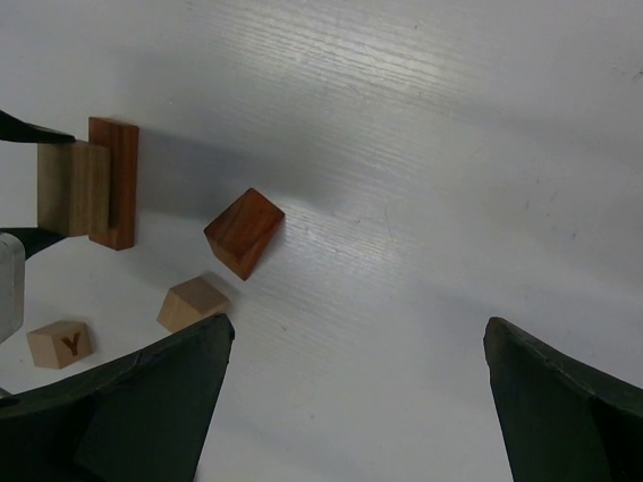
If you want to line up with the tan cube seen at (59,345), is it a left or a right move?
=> Left
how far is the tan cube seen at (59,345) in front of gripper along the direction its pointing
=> 3.8 inches
